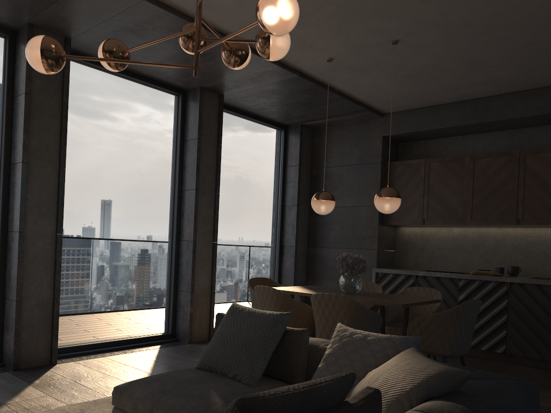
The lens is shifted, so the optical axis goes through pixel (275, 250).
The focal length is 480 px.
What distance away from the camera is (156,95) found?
5446 mm

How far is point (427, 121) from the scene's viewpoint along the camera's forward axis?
19.9 ft

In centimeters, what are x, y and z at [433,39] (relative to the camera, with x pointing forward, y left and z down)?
(417, -139, -185)

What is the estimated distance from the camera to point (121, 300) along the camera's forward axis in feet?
17.0

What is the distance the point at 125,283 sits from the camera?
523cm

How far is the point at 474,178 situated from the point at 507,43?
191cm

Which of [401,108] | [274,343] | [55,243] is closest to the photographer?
[274,343]

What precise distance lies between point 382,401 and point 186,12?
3.41 m

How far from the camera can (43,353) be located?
4.32 metres

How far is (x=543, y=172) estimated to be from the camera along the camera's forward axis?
17.4 feet

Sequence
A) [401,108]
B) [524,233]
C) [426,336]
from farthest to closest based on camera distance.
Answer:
[401,108], [524,233], [426,336]

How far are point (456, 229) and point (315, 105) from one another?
2.46 metres

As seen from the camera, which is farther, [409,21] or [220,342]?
[409,21]

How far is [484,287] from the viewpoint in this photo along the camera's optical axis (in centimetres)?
547

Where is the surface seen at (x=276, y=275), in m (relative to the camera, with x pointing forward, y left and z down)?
(7.12, -0.02, 0.38)

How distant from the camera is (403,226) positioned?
664cm

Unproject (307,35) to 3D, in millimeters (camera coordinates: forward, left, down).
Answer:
(4211, -284, -1900)

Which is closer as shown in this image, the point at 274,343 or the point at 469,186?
the point at 274,343

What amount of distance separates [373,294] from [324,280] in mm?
2578

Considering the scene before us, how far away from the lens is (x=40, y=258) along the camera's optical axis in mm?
4267

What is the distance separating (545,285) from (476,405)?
12.6 feet

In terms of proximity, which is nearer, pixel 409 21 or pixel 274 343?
pixel 274 343

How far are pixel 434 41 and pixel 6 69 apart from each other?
3.81 metres
